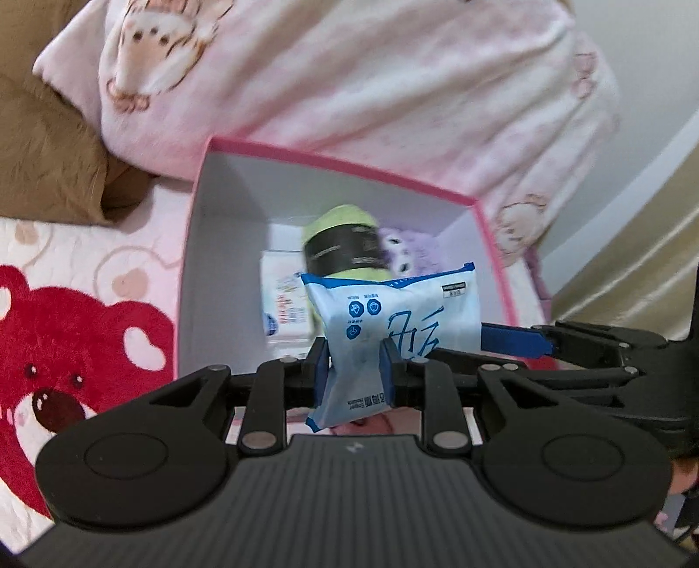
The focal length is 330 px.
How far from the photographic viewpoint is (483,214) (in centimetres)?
34.0

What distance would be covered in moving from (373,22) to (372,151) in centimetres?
13.3

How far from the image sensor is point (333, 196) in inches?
12.30

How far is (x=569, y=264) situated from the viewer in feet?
2.79

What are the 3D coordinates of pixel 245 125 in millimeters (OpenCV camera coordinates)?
(-93, -134, 251)

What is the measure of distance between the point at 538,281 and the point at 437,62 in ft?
1.31

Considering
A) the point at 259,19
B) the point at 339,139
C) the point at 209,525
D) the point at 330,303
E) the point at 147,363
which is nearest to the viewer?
the point at 209,525

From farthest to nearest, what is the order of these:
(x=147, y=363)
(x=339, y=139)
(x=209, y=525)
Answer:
(x=339, y=139) → (x=147, y=363) → (x=209, y=525)

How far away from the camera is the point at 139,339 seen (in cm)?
23.4

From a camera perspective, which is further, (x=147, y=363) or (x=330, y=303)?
(x=147, y=363)

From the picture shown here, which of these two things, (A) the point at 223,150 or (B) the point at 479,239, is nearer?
(A) the point at 223,150

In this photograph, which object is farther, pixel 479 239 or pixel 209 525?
pixel 479 239

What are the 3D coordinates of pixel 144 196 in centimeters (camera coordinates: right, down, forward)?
(-21.8, -8.8, 28.7)

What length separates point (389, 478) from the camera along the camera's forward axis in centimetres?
5.1

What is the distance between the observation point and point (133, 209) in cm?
27.5

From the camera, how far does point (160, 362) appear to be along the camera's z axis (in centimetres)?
23.7

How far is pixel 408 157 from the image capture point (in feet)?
1.08

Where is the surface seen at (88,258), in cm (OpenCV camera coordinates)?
(-24.6, -2.1, 23.2)

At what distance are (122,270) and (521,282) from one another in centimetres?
54.8

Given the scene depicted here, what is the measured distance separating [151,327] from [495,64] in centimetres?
41.9

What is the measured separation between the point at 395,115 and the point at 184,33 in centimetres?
20.9

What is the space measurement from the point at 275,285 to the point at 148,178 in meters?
0.19

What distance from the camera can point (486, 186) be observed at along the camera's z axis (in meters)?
0.36
